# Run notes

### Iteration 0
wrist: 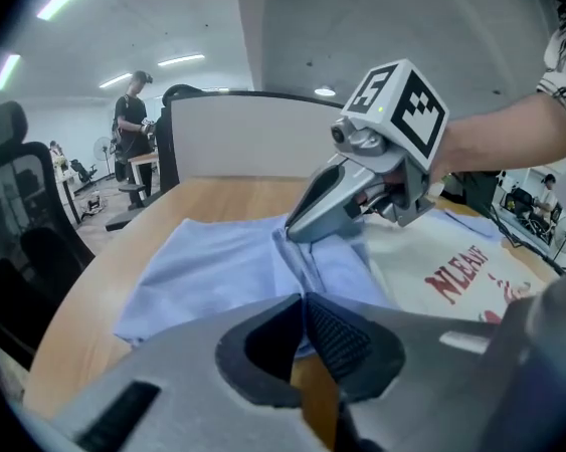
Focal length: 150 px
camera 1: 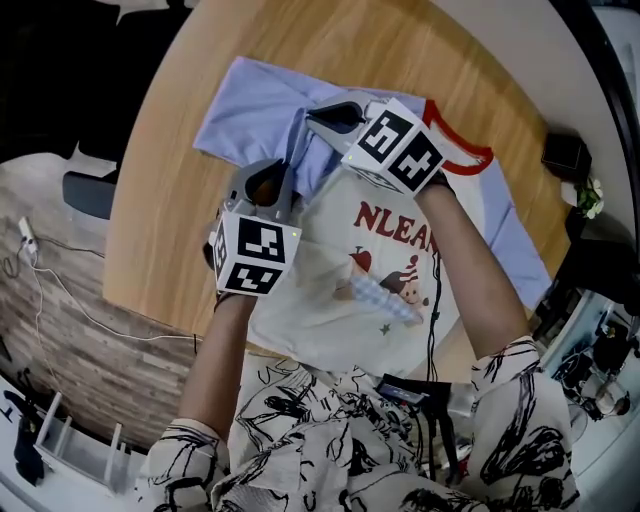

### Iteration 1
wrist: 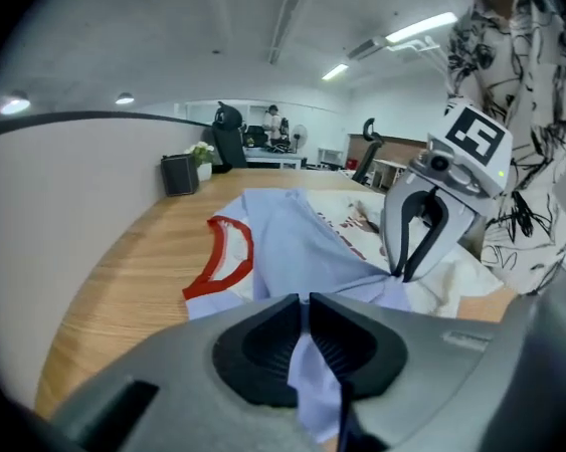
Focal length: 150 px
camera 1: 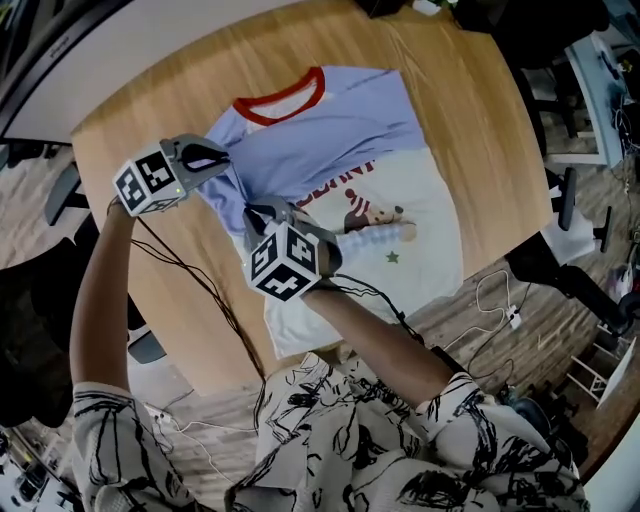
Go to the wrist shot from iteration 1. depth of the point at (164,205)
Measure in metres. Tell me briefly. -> It's roughly 0.37 meters from the lens.
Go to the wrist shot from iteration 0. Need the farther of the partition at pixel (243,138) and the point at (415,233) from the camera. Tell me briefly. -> It's the partition at pixel (243,138).
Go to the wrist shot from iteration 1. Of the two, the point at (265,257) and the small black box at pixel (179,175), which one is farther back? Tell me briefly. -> The small black box at pixel (179,175), I'd say.
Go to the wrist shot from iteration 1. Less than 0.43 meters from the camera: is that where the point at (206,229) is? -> yes
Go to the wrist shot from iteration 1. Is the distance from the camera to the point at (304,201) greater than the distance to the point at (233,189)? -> no
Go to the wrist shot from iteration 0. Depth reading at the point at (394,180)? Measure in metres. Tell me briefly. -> Roughly 0.11 meters.
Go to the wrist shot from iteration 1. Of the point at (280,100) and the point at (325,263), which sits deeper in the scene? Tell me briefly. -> The farther one is the point at (280,100).
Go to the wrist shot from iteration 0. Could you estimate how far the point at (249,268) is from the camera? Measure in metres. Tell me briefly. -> Its depth is about 0.14 meters.
